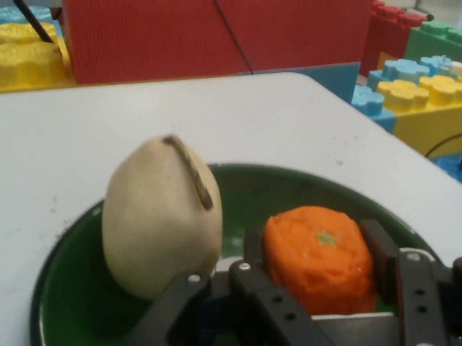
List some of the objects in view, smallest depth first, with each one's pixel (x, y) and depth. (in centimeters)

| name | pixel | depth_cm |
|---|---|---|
| beige toy pear | [162, 213] | 21.4 |
| dark green bowl | [76, 301] | 23.3 |
| red toy block | [115, 40] | 72.3 |
| yellow toy block | [9, 32] | 81.7 |
| blue toy block | [9, 14] | 93.2 |
| blue toy block | [340, 78] | 96.0 |
| blue toy block | [369, 102] | 107.5 |
| yellow toy block | [428, 113] | 114.2 |
| blue toy block | [403, 69] | 129.7 |
| blue toy block | [434, 63] | 137.1 |
| green toy block | [433, 37] | 184.2 |
| red toy block | [388, 32] | 208.5 |
| yellow toy block | [383, 57] | 214.5 |

